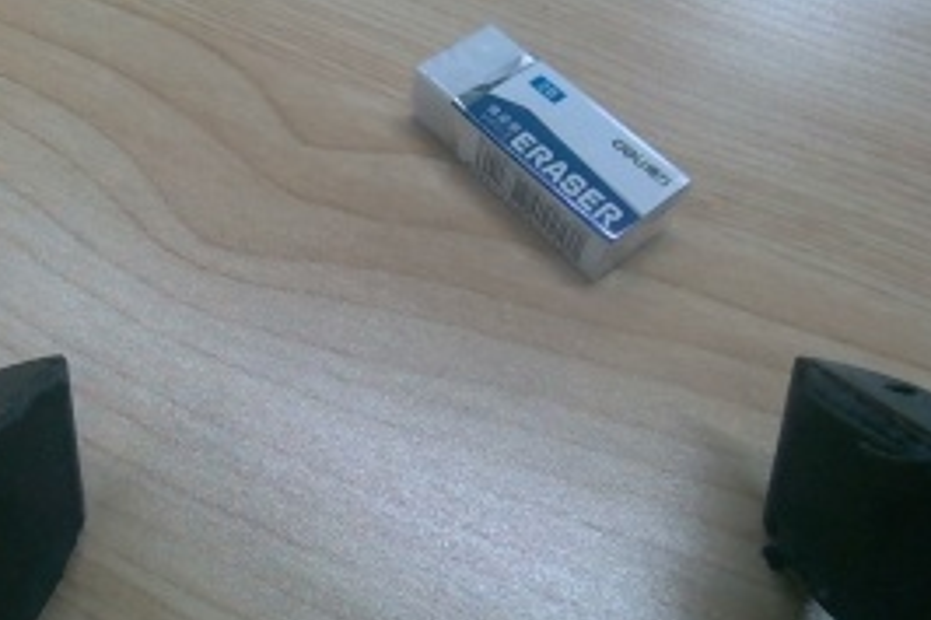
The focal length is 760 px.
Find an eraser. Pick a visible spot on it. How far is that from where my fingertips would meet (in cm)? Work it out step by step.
Where the fingertips would meet: pixel (415, 390), depth ≈ 11.2 cm
Eraser: pixel (554, 155), depth ≈ 11.3 cm
Ahead = object depth − fingertip depth = 11.3 − 11.2 = 0.1 cm
Right of the fingertips ≈ 2.1 cm
Down from the fingertips ≈ -3.5 cm
Straight-line distance = √(ahead² + right² + down²) = √(0.1² + 2.1² + (-3.5)²) = 4.1 cm
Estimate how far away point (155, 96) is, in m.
0.134
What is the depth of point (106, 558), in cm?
9.7
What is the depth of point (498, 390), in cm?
10.8
